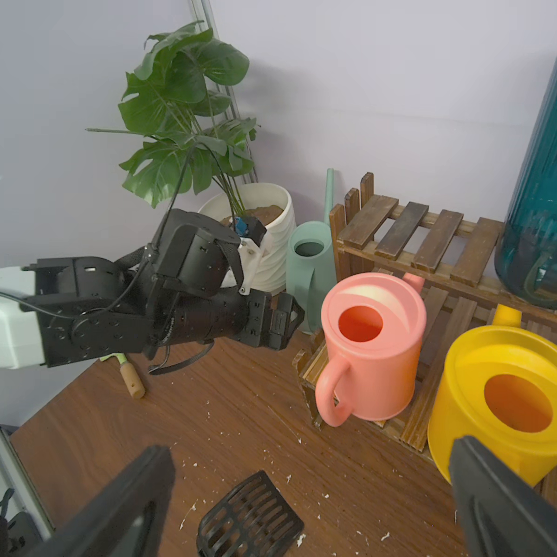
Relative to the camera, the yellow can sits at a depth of 23.0 centimetres.
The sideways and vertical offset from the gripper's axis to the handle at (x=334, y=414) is 2.9 centimetres to the right and 14.9 centimetres down.
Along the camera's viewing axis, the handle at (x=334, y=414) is 29.4 centimetres out.
